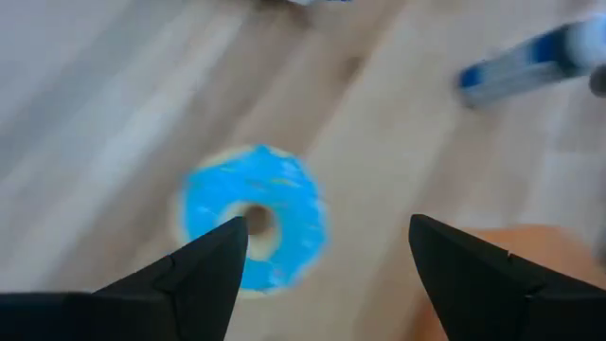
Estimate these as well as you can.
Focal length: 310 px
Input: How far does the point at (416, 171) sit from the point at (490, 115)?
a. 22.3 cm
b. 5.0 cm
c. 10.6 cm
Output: c
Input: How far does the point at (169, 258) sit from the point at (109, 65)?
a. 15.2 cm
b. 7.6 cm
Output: a
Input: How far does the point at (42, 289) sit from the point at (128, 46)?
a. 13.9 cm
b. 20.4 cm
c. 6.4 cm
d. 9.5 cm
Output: a
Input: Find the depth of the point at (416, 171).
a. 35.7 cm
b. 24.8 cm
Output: b
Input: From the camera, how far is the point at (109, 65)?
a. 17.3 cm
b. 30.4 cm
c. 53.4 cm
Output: a
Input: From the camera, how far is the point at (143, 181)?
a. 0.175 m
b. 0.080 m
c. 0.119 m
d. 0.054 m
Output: a
